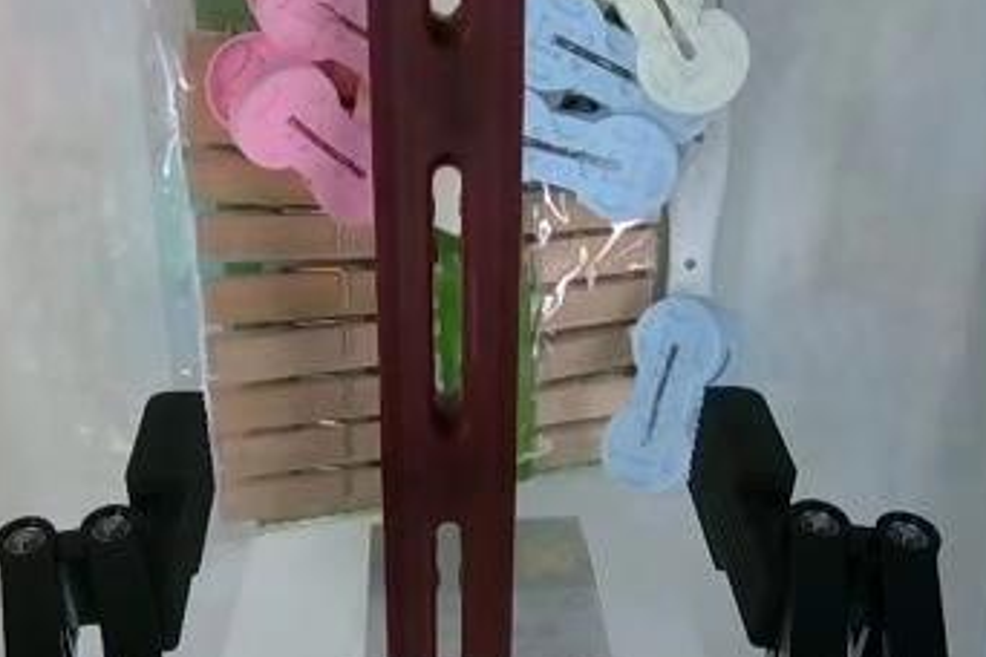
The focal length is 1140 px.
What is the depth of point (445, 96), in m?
0.148
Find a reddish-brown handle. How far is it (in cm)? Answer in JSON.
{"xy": [448, 76], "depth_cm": 14.7}
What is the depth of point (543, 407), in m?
0.320
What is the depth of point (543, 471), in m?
0.330
